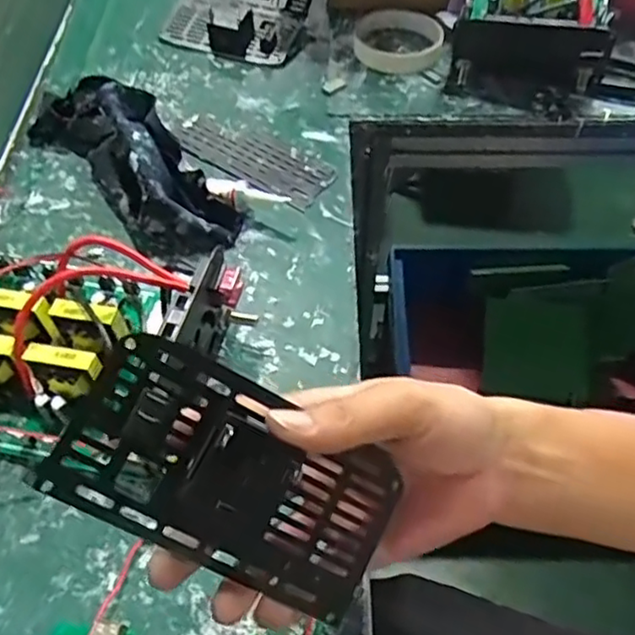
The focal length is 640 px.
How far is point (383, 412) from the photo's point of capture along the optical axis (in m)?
0.25

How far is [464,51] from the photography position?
0.58 meters

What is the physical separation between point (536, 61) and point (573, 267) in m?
0.62

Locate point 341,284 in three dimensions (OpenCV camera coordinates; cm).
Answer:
(1.7, -2.4, 45.3)

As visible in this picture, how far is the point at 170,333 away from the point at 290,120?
272 mm

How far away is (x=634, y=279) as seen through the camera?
1.08 m

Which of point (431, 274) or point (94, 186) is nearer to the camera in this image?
point (94, 186)

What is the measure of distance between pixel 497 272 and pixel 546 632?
0.70 meters

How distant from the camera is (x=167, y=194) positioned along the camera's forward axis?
46.8 centimetres

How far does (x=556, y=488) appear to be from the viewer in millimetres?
301

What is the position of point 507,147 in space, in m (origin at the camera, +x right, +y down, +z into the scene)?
(0.177, -0.158, 0.595)

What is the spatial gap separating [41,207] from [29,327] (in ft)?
0.43

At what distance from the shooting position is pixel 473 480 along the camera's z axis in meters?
0.28

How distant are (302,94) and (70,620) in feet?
1.50

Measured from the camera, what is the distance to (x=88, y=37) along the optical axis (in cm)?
62.9

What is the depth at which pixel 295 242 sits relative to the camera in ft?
1.57

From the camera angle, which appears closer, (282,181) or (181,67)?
(282,181)

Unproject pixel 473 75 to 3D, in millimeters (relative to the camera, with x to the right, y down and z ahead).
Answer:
(145, -226, 596)

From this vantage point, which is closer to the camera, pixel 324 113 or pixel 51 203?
pixel 51 203

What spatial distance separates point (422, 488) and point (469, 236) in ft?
4.41

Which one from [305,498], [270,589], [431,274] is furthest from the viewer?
[431,274]

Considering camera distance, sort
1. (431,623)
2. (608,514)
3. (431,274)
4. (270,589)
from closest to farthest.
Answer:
(270,589), (608,514), (431,623), (431,274)

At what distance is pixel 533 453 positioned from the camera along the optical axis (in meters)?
0.30
